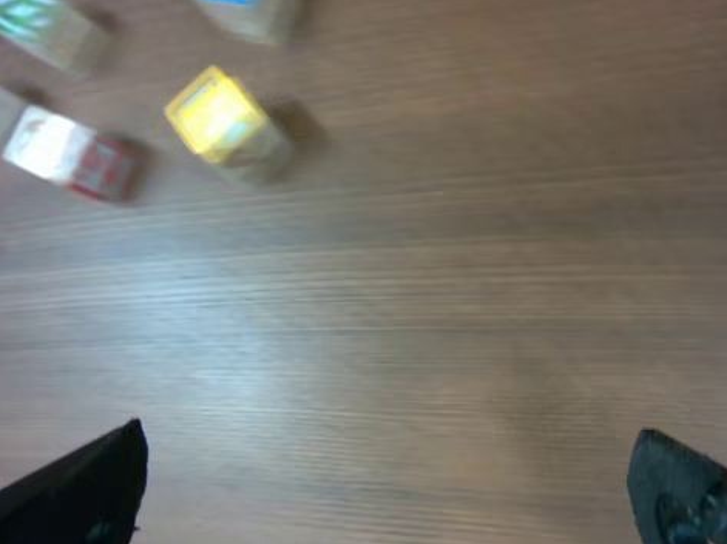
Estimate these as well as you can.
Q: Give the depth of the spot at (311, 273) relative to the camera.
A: 21.7 cm from the camera.
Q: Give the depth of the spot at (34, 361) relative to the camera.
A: 25.3 cm from the camera.
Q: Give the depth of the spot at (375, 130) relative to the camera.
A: 22.0 cm from the camera.
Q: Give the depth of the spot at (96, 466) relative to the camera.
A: 8.2 cm from the camera.
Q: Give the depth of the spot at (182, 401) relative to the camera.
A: 22.4 cm from the camera.
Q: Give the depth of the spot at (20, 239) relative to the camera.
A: 27.1 cm from the camera.
